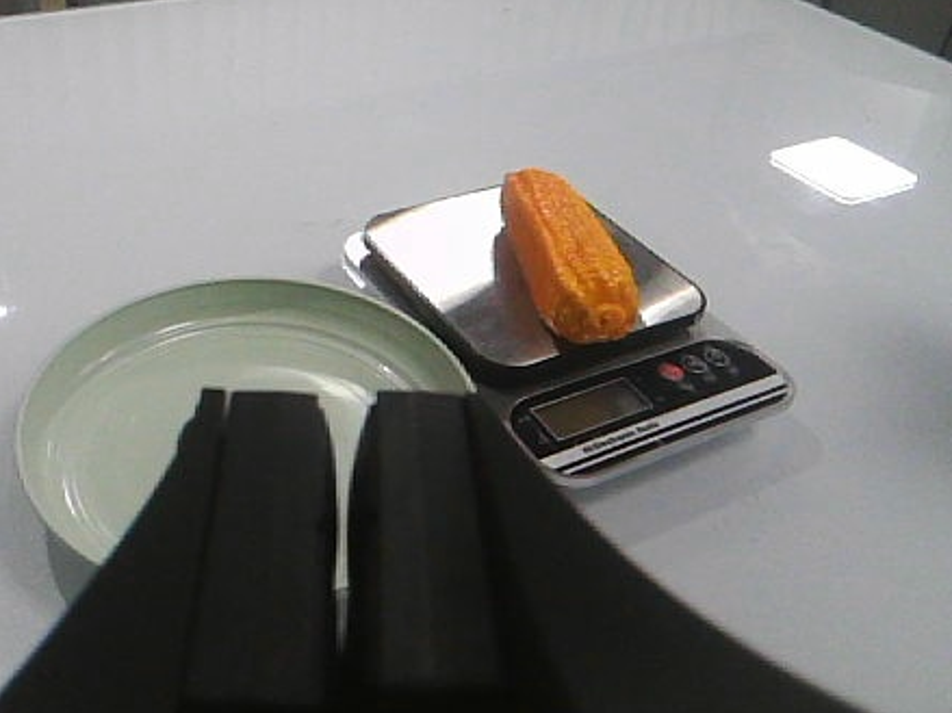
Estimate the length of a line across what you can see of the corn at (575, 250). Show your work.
Real span ≈ 4.6 cm
Opposite edges: (523, 273), (611, 235)
Span in the image = √((611 − 523)² + (273 − 235)²) = 96 px
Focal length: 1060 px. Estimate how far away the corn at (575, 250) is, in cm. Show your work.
Distance = focal length × real span / span in the image = 1060 × 4.6 / 96 = 50.8 cm
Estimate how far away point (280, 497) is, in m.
0.093
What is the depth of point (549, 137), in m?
0.759
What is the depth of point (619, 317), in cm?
47.3
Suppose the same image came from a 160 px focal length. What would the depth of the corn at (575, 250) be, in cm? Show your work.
Distance = focal length × real span / span in the image = 160 × 4.6 / 96 = 7.7 cm
